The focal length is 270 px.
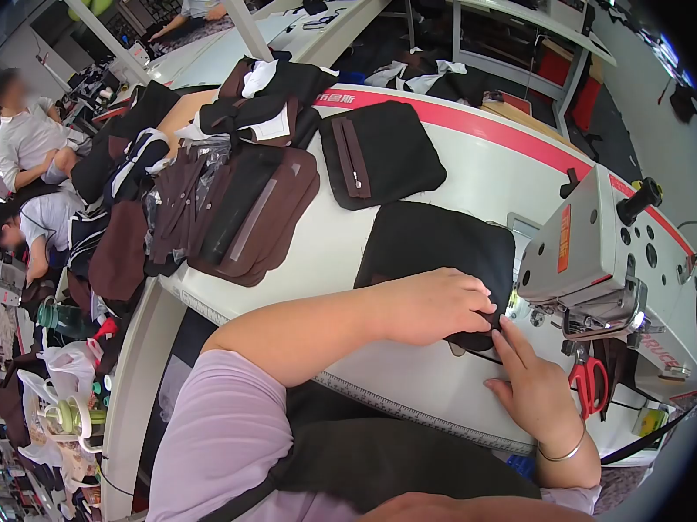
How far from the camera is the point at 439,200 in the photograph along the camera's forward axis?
36.7 centimetres

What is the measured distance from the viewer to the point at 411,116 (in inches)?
16.51

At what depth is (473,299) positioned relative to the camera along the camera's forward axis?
0.882 feet

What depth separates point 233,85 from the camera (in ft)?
1.48

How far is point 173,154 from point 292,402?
634 millimetres

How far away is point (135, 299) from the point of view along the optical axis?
1.298 feet

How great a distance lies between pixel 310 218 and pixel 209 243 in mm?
174

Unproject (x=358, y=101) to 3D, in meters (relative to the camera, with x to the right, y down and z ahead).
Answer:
(0.027, -0.309, 0.456)

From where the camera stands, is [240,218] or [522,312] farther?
[240,218]

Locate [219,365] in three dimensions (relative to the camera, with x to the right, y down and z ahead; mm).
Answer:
(-134, 111, 244)

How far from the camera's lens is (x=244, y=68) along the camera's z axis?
428 millimetres

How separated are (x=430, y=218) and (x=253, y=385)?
0.31 metres

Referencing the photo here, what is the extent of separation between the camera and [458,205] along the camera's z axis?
0.36 m

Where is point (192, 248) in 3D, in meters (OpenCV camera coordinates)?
(-0.260, -0.022, 0.397)

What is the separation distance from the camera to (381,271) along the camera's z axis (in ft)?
1.16

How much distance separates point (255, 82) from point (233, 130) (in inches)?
4.86

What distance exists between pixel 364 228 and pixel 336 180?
8.8 cm

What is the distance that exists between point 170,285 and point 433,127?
0.55m

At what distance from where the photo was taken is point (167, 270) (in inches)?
15.55

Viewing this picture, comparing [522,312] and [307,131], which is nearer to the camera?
[522,312]
